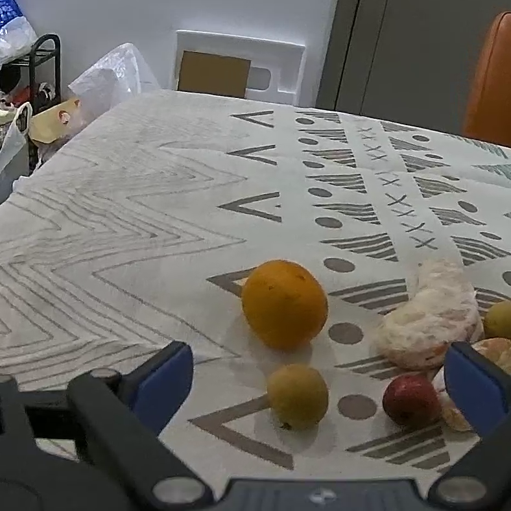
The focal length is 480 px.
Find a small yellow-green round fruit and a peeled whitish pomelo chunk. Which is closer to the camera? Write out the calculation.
Small yellow-green round fruit: pixel (298, 395), depth: about 19.0 cm
Peeled whitish pomelo chunk: pixel (430, 321), depth: about 24.5 cm
Compare the depths: 19.0 < 24.5
Answer: small yellow-green round fruit
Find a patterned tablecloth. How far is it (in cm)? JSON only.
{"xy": [80, 217], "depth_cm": 27.9}
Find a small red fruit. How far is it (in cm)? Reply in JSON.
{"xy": [410, 400], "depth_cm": 19.8}
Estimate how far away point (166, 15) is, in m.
1.512
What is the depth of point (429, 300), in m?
0.262
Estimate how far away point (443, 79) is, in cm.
166.6
